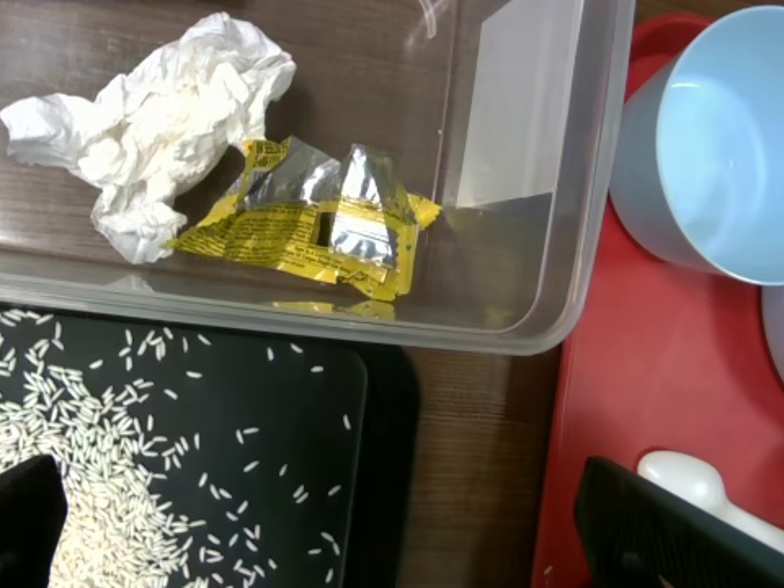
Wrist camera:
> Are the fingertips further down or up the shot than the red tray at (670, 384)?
down
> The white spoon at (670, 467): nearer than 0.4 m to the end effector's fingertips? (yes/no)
yes
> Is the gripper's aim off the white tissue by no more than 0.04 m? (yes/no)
no
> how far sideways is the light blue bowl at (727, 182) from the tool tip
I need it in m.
right 0.213 m
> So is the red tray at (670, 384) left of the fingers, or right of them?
right
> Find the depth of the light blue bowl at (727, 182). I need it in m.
0.276 m
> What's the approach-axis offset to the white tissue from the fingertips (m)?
0.126 m
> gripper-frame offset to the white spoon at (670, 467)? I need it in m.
right 0.177 m, down 0.125 m, forward 0.132 m
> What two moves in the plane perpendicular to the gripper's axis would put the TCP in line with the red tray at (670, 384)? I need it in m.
right 0.181 m, down 0.091 m
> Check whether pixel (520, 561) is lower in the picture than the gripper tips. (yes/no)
yes
